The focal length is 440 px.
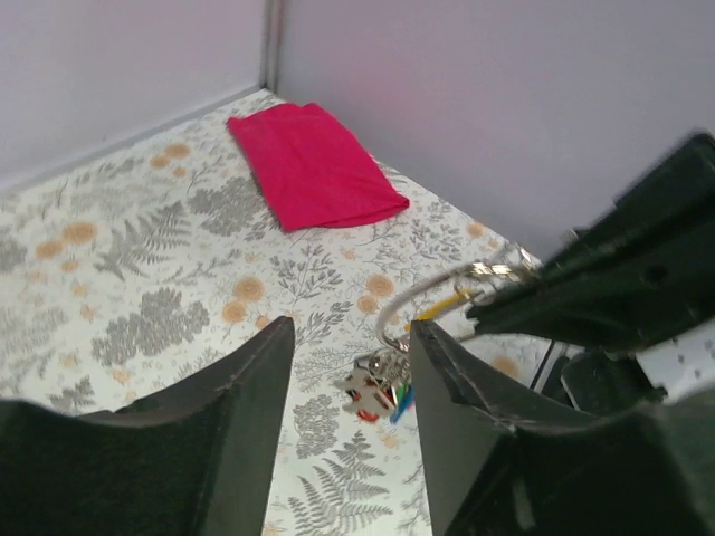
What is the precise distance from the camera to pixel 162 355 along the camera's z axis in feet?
1.616

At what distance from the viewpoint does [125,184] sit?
2.098 ft

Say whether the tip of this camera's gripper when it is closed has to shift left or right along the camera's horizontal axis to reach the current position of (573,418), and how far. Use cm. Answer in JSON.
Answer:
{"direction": "right", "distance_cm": 3.7}

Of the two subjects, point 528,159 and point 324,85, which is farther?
point 324,85

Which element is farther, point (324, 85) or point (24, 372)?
point (324, 85)

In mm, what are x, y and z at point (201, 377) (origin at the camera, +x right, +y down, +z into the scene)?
(-33, 22, 91)

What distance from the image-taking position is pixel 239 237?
62.4 centimetres

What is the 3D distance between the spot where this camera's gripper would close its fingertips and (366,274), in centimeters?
48.2

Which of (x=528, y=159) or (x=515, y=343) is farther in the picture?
(x=528, y=159)

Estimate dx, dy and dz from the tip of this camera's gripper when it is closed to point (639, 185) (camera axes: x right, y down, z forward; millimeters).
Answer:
(130, -58, 45)

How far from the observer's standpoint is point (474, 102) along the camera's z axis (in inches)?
27.63

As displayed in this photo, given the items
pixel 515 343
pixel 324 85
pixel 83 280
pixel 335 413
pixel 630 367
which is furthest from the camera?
pixel 324 85

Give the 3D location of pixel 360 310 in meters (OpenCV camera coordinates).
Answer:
(0.000, 0.050, 0.588)

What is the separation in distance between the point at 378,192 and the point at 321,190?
0.097 m

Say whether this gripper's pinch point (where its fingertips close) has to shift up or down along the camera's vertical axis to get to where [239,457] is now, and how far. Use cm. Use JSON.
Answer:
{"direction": "down", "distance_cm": 1.7}

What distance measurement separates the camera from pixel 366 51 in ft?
2.480

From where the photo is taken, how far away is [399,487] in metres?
0.459

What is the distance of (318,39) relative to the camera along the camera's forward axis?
31.33 inches

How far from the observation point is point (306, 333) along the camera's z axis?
1.803ft

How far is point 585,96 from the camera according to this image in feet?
1.999

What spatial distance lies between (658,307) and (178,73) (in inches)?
30.76

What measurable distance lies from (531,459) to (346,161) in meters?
0.742

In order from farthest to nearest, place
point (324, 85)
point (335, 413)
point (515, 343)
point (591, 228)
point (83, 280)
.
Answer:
point (324, 85)
point (515, 343)
point (83, 280)
point (335, 413)
point (591, 228)

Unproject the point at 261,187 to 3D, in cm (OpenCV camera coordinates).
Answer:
(-15.4, -13.6, 68.0)

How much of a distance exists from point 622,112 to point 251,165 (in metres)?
0.560

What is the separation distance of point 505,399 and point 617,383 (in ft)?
1.395

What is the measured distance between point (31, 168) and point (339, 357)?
20.58 inches
